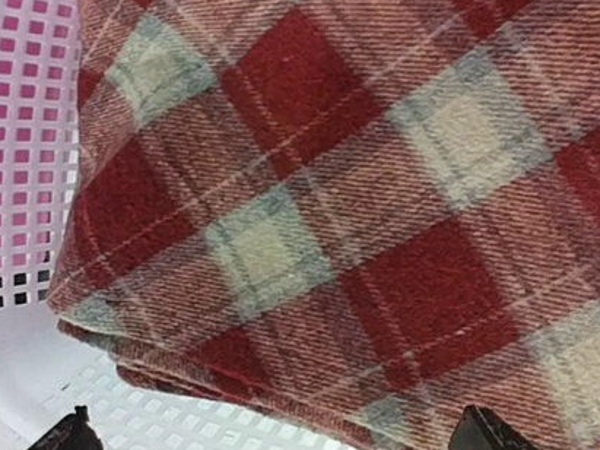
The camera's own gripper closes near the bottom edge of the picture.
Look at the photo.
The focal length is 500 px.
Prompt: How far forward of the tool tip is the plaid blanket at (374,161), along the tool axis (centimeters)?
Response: roughly 10.1 cm

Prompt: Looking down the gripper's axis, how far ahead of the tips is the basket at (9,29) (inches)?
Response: roughly 6.0 in

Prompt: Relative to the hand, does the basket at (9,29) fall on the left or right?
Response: left

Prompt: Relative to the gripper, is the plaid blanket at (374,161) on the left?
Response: no

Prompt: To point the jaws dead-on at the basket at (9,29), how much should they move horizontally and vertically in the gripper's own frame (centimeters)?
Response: left 12.3 cm; up 6.6 cm

